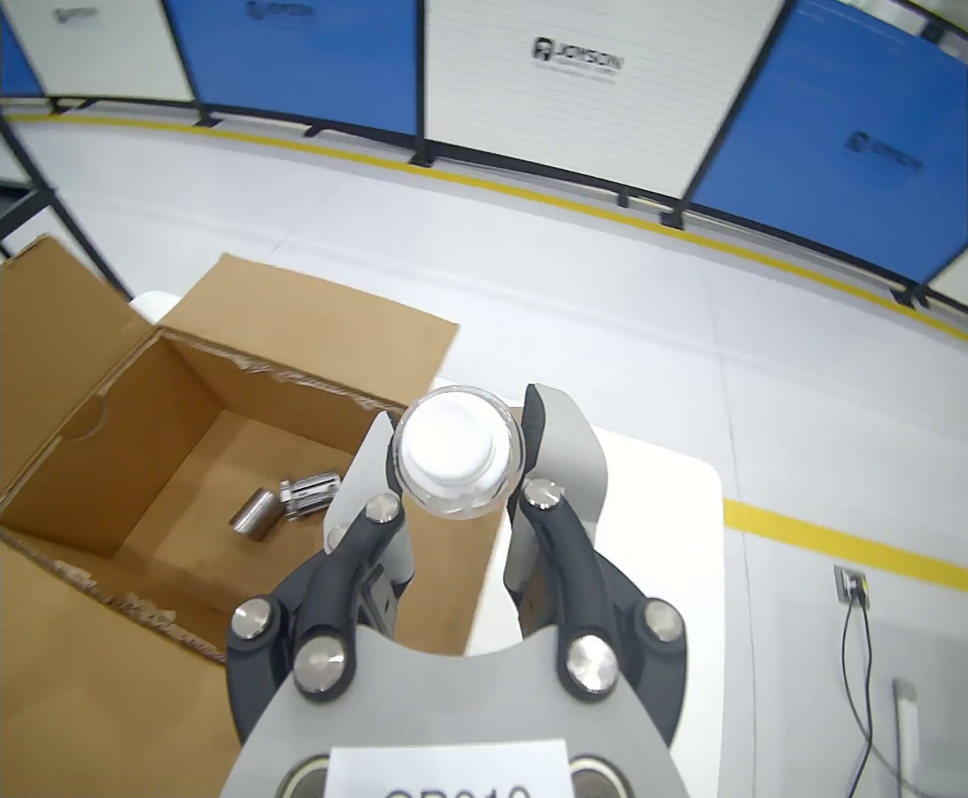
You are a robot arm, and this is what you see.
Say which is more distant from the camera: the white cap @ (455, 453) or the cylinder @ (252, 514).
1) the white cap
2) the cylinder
2)
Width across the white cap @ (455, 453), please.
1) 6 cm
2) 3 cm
2)
